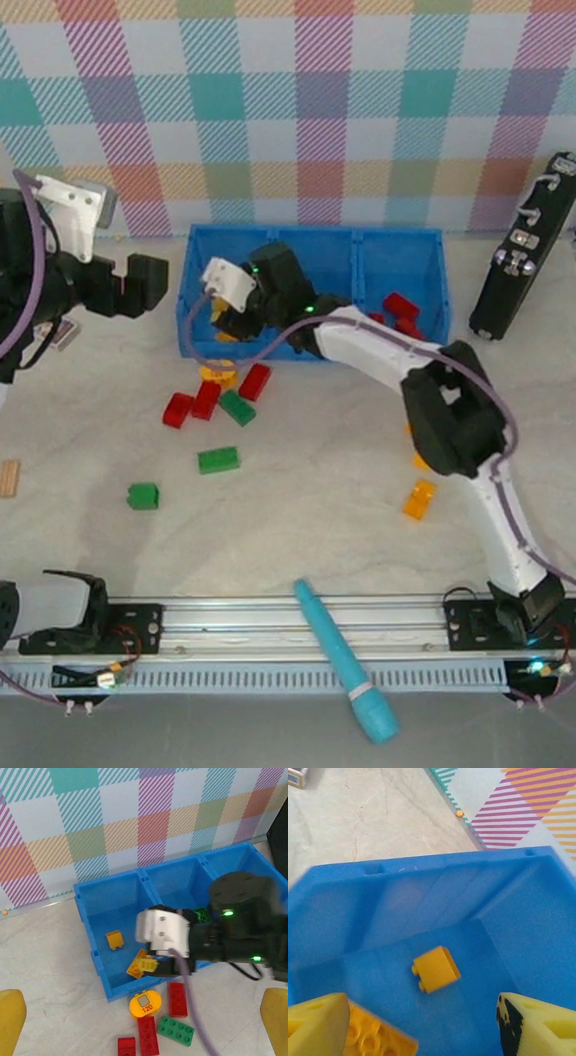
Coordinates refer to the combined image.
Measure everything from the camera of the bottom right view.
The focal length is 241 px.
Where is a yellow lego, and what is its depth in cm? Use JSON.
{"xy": [436, 968], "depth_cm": 21.1}
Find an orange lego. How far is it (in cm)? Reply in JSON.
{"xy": [376, 1037], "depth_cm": 16.8}
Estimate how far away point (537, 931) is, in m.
0.232
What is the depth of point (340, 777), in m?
0.327
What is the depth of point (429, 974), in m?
0.212
